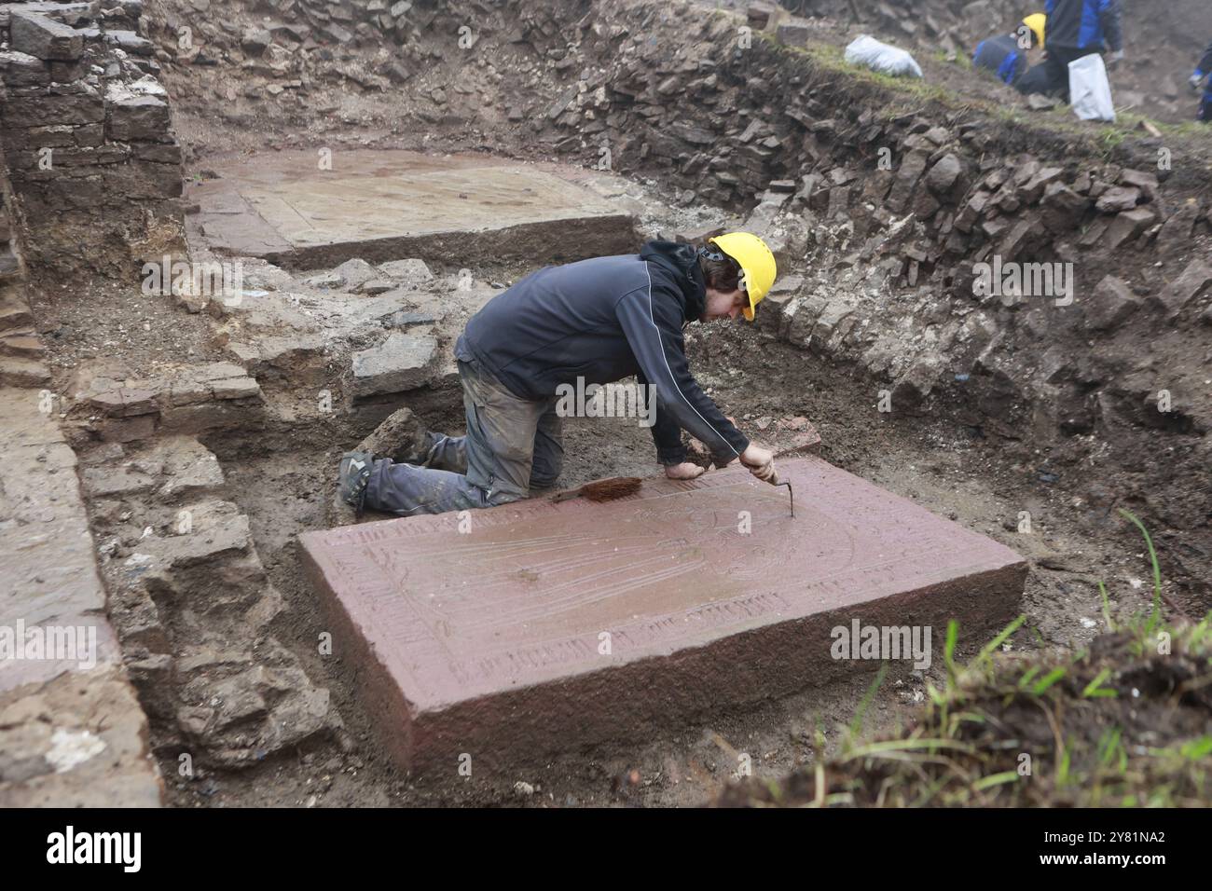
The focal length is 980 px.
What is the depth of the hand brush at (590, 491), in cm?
395.9
